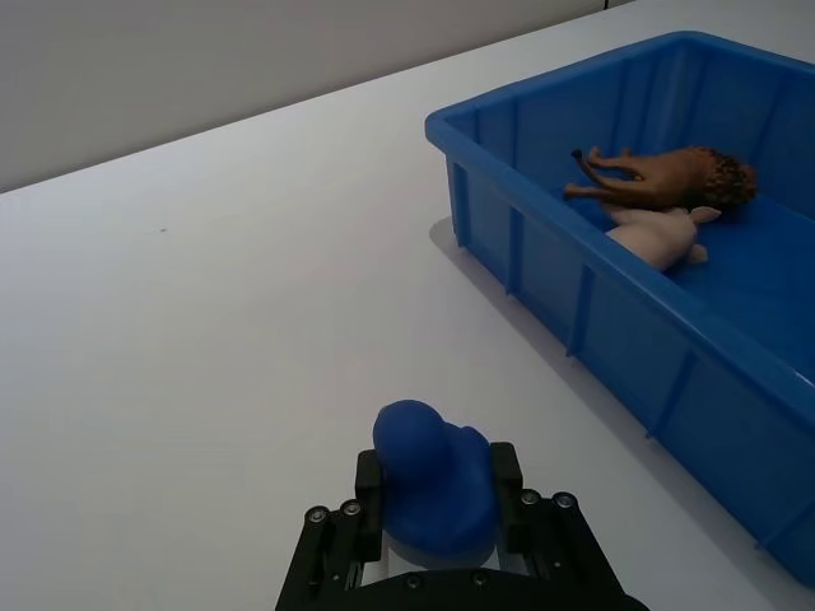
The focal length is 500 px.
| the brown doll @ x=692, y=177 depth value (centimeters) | 24.3 |
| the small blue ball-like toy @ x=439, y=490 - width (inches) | 1.4 |
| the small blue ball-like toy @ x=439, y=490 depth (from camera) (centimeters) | 16.2 |
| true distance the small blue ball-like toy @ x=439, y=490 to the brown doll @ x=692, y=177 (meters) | 0.194 |
